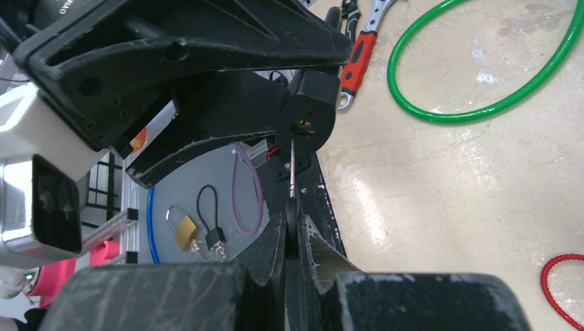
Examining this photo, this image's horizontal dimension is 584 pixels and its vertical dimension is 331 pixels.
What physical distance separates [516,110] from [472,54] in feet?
0.314

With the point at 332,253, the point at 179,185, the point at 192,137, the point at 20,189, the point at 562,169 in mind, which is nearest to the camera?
the point at 332,253

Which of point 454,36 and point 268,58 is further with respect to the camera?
point 454,36

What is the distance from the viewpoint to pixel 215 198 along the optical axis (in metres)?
0.583

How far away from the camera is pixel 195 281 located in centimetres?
3.2

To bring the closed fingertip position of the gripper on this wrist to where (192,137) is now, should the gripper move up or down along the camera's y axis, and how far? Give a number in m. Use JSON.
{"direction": "up", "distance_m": 0.045}

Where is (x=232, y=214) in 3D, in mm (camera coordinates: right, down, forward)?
(-119, 81, 545)

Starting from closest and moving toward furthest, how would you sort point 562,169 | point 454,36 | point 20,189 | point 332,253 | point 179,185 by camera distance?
point 332,253
point 20,189
point 562,169
point 454,36
point 179,185

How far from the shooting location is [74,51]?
0.100 m

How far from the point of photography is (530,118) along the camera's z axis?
32.5 cm

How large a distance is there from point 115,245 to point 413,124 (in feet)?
2.486

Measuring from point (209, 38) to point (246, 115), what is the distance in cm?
6.4

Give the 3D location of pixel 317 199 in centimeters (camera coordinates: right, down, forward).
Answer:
(3.0, 4.5, 45.5)

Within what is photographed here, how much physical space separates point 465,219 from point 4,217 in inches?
14.90

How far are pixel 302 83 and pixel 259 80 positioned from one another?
0.225ft

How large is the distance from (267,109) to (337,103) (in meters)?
0.062

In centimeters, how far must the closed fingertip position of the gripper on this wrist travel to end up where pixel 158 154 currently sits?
9.0

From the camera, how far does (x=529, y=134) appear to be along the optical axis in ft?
1.057

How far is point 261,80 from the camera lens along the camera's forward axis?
197mm

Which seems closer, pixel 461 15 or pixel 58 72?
pixel 58 72

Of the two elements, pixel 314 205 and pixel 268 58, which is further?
pixel 314 205

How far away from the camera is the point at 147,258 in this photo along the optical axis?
662mm

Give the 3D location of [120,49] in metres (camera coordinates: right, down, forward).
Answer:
(-0.061, -0.041, 0.102)

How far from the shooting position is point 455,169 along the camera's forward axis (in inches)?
14.04

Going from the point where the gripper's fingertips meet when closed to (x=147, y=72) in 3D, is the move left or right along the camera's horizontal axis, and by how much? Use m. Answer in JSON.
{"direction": "left", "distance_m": 0.056}

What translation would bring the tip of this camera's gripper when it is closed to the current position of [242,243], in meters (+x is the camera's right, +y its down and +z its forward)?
(-0.092, 0.100, 0.366)

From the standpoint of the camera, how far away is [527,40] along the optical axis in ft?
1.139
